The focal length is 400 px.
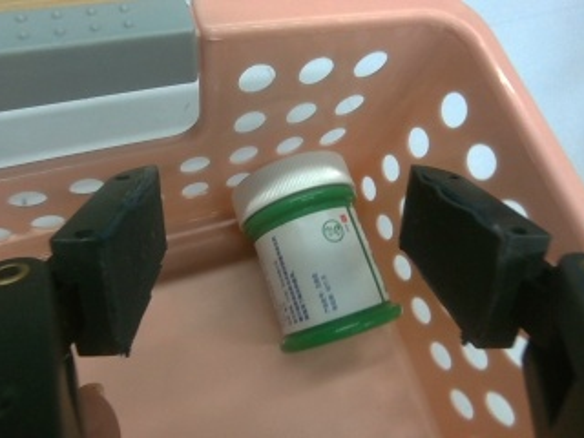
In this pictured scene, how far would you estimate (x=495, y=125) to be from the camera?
93 millimetres

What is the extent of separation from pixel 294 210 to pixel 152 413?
78mm

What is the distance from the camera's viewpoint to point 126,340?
73 mm

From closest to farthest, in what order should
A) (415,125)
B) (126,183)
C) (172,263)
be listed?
(126,183) < (415,125) < (172,263)

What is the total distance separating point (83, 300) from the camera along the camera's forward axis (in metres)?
0.066

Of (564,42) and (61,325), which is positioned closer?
(61,325)

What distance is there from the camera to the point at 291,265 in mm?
114

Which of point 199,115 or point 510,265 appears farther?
point 199,115

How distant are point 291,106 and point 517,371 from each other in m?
0.084

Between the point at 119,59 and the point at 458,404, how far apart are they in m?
0.133

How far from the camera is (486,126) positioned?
0.095 metres

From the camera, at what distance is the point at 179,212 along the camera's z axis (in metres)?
0.133

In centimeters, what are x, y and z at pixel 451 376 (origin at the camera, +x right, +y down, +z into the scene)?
(4.9, 4.9, 12.6)

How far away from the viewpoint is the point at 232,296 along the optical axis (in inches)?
5.45

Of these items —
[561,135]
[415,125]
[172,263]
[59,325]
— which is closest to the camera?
[59,325]

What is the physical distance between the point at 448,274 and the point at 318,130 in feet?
0.184

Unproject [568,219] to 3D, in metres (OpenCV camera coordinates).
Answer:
(0.055, 0.000, 0.084)

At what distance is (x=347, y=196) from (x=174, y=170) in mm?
52

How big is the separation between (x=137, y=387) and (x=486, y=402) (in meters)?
0.104

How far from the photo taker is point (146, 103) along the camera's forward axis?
85 mm

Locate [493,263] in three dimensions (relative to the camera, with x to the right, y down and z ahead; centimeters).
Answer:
(3.6, 0.8, 7.3)

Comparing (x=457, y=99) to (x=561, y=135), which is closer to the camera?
(x=457, y=99)

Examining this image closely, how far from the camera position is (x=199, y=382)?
0.417 feet
